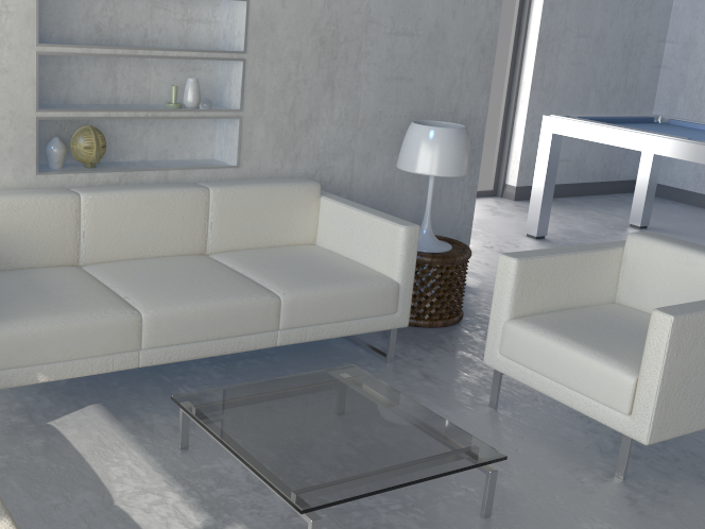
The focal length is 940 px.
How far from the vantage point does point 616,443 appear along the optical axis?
344 centimetres

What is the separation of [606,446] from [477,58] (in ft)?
7.49

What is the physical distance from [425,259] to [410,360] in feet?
1.81

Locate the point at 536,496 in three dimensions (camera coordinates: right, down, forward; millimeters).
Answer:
(575, 727, 2997)

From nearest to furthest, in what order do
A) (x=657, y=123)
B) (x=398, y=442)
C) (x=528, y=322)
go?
1. (x=398, y=442)
2. (x=528, y=322)
3. (x=657, y=123)

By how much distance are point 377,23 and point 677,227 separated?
3.72 meters

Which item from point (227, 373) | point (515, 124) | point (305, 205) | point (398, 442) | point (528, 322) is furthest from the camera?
point (515, 124)

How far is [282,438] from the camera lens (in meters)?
2.77

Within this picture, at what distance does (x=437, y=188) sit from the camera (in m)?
5.00

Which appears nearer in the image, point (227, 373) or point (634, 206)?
point (227, 373)

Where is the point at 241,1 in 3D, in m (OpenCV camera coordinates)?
(-0.48, -1.14, 4.08)

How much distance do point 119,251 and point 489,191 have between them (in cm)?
459

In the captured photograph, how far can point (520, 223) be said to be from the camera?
6916 millimetres

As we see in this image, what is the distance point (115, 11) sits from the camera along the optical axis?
3.93m

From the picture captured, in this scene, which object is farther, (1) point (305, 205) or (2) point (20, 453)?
(1) point (305, 205)

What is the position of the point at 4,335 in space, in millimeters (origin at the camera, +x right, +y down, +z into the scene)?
(-1106, 225, 2918)

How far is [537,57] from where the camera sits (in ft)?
24.5

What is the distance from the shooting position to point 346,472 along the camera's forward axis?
103 inches

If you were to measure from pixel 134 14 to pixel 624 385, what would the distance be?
8.13ft

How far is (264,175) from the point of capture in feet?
14.2

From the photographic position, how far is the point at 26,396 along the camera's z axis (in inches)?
130

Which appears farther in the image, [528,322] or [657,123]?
[657,123]

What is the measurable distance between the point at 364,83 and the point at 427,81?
0.39 m
